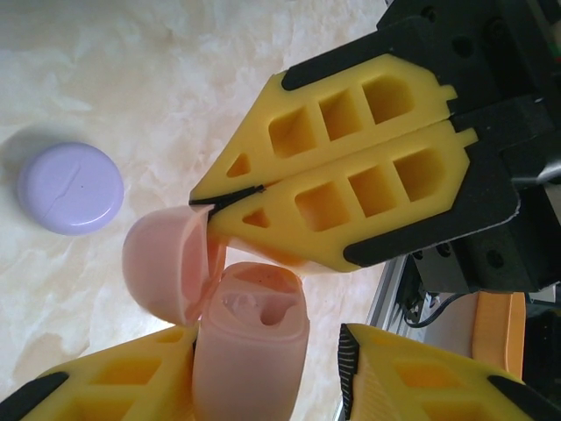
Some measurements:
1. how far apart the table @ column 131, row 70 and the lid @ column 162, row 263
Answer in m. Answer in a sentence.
Measured in 3D, the distance from the table @ column 131, row 70 to the lid @ column 162, row 263 is 0.200 meters.
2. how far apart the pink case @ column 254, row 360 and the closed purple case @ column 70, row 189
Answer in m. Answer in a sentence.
Measured in 3D, the distance from the pink case @ column 254, row 360 to the closed purple case @ column 70, row 189 is 0.153 meters.
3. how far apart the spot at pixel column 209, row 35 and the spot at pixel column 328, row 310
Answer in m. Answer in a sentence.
Measured in 3D, the distance from the spot at pixel column 209, row 35 to the spot at pixel column 328, row 310 is 0.277 meters.
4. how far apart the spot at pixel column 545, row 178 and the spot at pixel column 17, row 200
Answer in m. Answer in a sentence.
Measured in 3D, the distance from the spot at pixel column 545, row 178 to the spot at pixel column 17, row 200 is 0.213 meters.
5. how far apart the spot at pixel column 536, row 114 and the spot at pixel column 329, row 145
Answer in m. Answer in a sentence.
Measured in 3D, the distance from the spot at pixel column 536, row 114 to the spot at pixel column 329, row 145 is 0.047 meters.
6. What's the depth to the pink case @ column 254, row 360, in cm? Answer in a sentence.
The estimated depth of the pink case @ column 254, row 360 from the camera is 6.1 centimeters.
